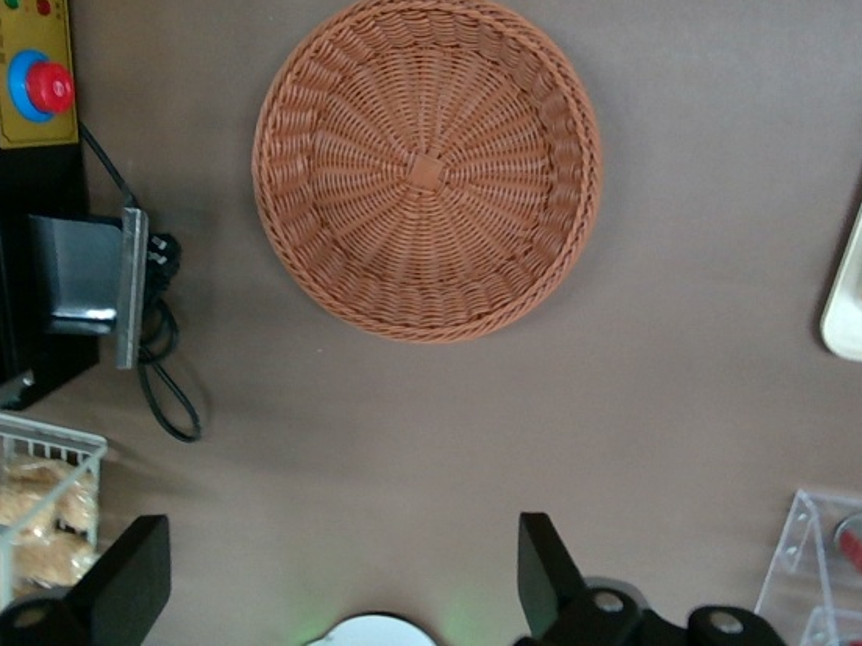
### Which would leave less of the scene visible when the robot holds it up to its camera, the round reddish-brown basket at (427, 158) or the red button at (47, 80)?
the round reddish-brown basket

### Which side of centre, left or right, is the only one the red button at (47, 80) is absent from?
right

